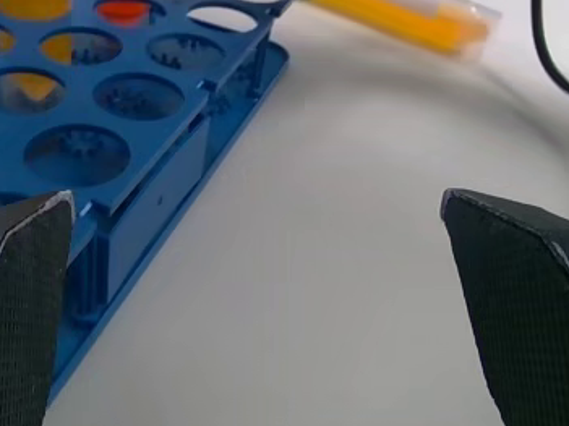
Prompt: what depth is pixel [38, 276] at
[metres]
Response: About 0.083 metres.

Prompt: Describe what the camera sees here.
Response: A blue rack with round holes stands on a pale surface at the left, with some orange and red showing through a few of its holes. A clear tube with yellow-orange contents lies on the surface near the top, and part of a thin dark cable shows at the upper right. Two dark, ridged gripper fingers come in from the left and right edges.

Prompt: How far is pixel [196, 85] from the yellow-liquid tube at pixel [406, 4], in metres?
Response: About 0.201 metres.

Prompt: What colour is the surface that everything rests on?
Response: White or light grey

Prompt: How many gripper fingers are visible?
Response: Two

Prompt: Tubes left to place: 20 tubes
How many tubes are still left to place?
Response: There are 20 tubes left to place.

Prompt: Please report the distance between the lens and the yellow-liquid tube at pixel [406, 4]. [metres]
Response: About 0.362 metres.

